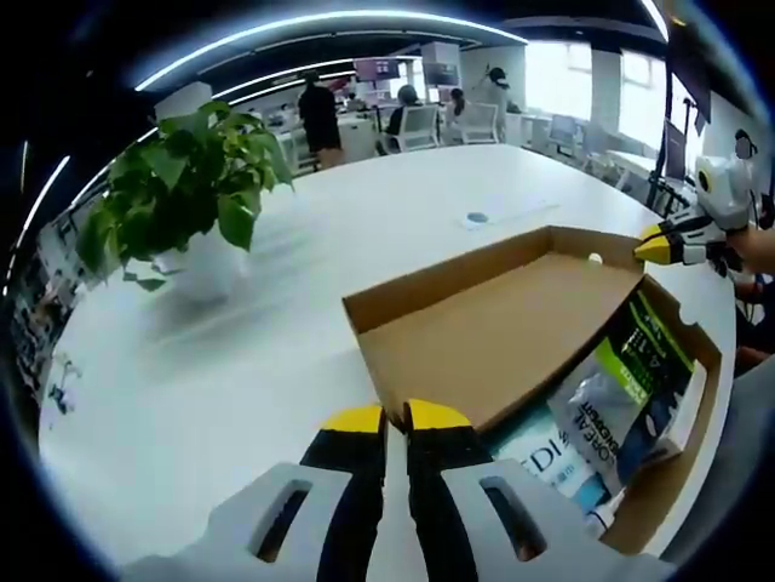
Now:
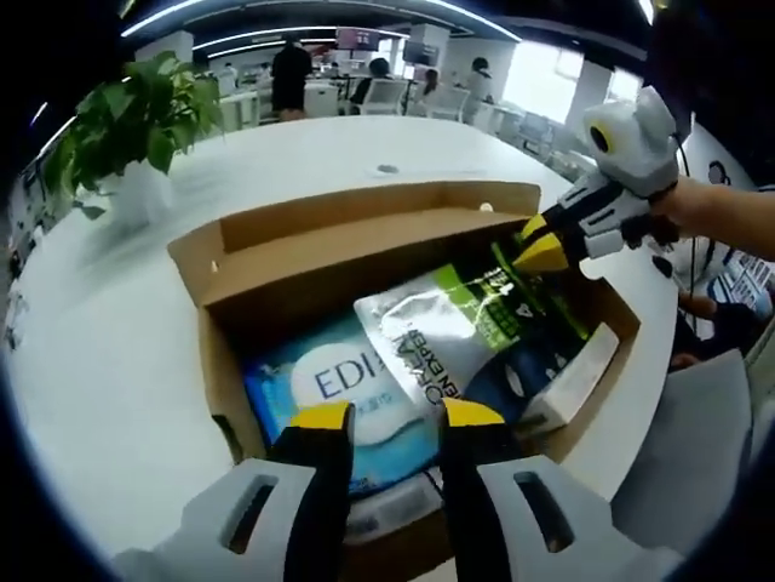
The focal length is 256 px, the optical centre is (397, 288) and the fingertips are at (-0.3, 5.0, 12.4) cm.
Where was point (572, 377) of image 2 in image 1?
[684, 411]
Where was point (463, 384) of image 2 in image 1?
[621, 440]
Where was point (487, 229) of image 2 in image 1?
[623, 301]
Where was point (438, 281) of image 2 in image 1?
[600, 360]
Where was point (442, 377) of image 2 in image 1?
[609, 438]
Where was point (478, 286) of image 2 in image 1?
[625, 353]
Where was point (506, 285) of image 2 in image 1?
[642, 342]
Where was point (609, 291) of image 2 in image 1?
[701, 334]
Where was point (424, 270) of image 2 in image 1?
[587, 351]
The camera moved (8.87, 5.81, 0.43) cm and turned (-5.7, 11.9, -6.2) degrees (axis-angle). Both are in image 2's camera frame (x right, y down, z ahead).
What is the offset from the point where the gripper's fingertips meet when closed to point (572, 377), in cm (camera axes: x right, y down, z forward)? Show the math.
Match in image 1: (684, 411)
Lens distortion: too large to triangulate
Depth ≈ 13.8 cm
Right of the camera ≈ 12.0 cm
Down from the camera ≈ 6.1 cm
Offset = (right, down, depth) - fingertips = (12.0, 6.1, 13.8) - (-0.3, 5.0, 12.4) = (12.3, 1.1, 1.4) cm
Between the fingers? no
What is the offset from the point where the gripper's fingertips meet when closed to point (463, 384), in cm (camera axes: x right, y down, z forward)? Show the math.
Match in image 1: (621, 440)
Lens distortion: too large to triangulate
Depth ≈ 14.6 cm
Right of the camera ≈ 4.0 cm
Down from the camera ≈ 5.9 cm
Offset = (right, down, depth) - fingertips = (4.0, 5.9, 14.6) - (-0.3, 5.0, 12.4) = (4.3, 0.9, 2.2) cm
Between the fingers? no
